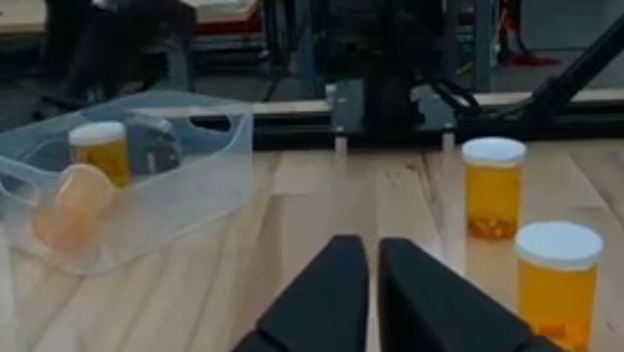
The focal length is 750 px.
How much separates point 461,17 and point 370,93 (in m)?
2.09

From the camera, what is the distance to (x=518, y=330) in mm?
76

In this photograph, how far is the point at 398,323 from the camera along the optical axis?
0.09 m

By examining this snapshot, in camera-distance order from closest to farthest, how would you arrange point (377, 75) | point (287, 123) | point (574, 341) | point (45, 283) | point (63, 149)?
point (574, 341) < point (45, 283) < point (63, 149) < point (377, 75) < point (287, 123)

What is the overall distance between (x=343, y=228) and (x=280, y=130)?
8.59 inches

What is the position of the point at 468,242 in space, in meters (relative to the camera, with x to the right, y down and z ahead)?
(0.116, 0.049, 0.560)

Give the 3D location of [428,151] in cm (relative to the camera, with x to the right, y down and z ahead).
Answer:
(11.6, -2.5, 74.3)

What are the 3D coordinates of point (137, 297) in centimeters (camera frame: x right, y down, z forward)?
(-11.8, 8.2, 51.0)

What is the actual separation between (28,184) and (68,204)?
0.04 meters

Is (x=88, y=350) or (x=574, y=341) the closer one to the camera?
(x=574, y=341)

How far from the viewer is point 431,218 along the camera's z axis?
59.8 centimetres

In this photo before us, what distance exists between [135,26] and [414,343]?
1.599ft

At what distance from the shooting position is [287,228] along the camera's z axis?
600 millimetres

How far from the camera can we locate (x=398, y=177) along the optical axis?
688mm

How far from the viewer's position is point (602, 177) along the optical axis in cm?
65.9

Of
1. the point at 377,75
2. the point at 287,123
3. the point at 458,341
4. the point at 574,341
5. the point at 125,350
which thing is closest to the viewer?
the point at 458,341

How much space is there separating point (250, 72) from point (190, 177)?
3513 millimetres

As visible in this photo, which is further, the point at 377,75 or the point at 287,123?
the point at 287,123

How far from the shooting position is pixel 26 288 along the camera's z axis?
1.734 feet

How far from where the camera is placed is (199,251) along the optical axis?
0.57 metres

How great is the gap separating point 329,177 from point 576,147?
0.813 ft

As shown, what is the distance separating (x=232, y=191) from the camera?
0.63 meters

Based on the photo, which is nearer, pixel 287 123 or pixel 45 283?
pixel 45 283
